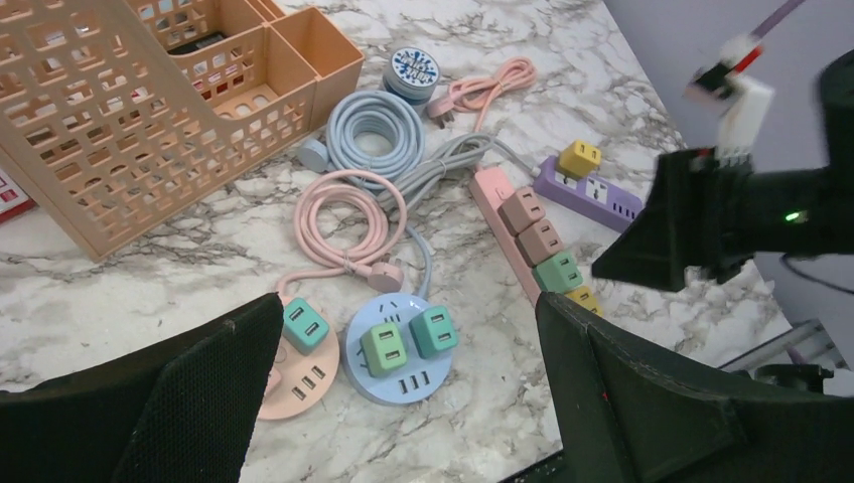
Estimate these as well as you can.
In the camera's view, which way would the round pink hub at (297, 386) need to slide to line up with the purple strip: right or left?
right

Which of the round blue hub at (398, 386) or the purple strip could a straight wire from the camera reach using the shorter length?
the round blue hub

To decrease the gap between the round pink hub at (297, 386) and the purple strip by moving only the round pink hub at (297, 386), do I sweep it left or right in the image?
right

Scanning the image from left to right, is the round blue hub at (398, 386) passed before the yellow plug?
yes

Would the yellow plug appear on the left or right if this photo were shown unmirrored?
right

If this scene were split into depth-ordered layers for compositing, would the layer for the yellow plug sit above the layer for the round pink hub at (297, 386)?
no

